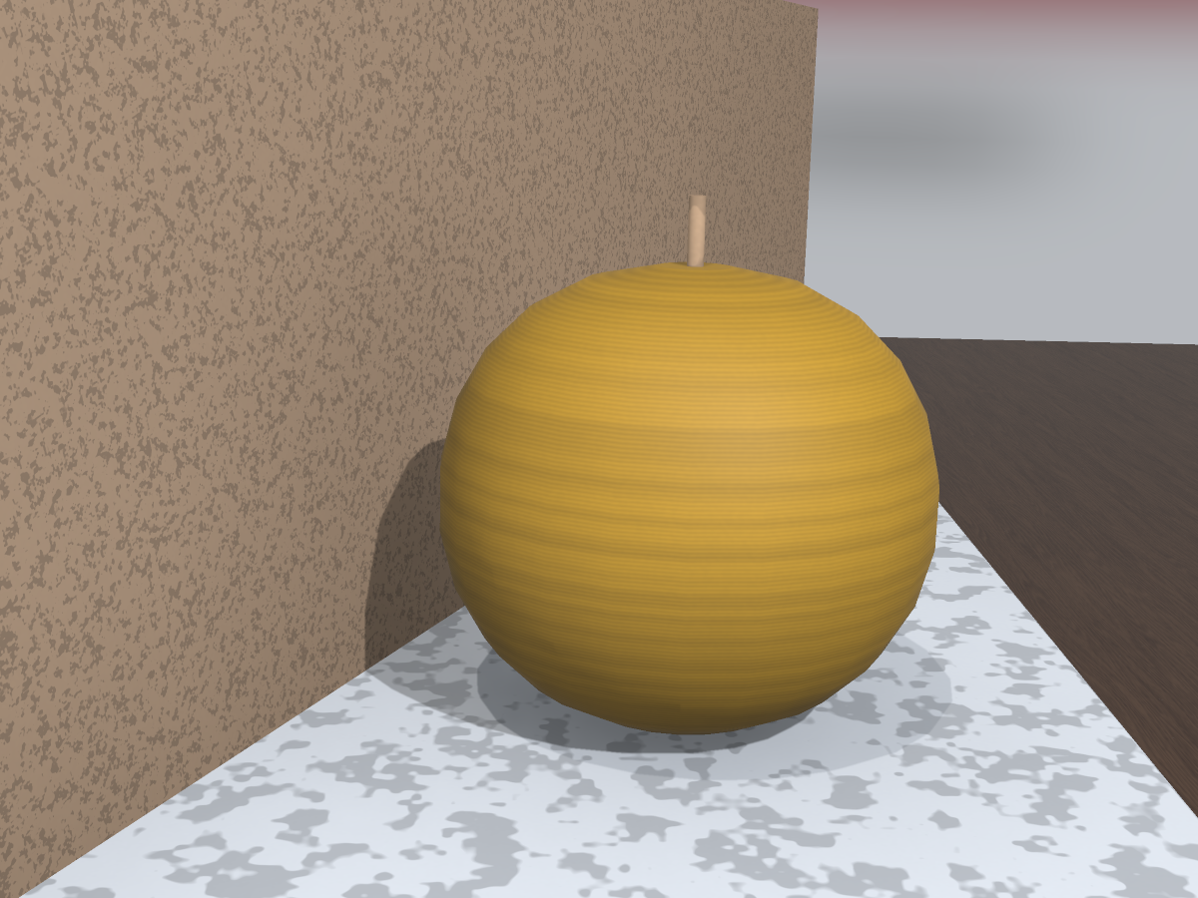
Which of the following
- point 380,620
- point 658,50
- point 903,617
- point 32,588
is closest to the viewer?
point 32,588

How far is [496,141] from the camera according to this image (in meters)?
0.28

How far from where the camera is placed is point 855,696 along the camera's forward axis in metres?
0.25

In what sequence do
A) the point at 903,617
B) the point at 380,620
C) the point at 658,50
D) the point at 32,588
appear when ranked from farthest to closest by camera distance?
the point at 658,50 > the point at 380,620 > the point at 903,617 > the point at 32,588

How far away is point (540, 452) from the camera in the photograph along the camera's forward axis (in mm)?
208

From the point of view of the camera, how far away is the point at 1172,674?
6.903 feet

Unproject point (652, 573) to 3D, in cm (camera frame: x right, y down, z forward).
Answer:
(0.7, 1.6, 20.3)

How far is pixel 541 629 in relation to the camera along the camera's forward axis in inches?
8.38

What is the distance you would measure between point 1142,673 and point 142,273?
6.856 feet

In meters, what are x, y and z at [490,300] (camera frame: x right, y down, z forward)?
(-0.020, -0.027, 0.289)

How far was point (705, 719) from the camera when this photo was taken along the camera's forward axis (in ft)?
0.72

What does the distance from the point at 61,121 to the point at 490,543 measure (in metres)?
0.08

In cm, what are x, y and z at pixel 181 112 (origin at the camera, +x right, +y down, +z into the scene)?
(-5.2, -4.2, 19.8)

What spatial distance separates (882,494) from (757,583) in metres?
0.02

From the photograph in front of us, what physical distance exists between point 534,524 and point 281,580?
0.149 feet

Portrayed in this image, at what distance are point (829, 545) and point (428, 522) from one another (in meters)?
0.09

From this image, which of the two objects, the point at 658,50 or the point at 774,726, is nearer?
the point at 774,726

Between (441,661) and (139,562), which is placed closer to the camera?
(139,562)

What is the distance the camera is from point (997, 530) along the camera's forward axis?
2792mm

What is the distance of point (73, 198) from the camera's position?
0.593 ft

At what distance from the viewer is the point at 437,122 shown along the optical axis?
0.860 feet

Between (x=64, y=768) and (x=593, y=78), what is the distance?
18.8 centimetres
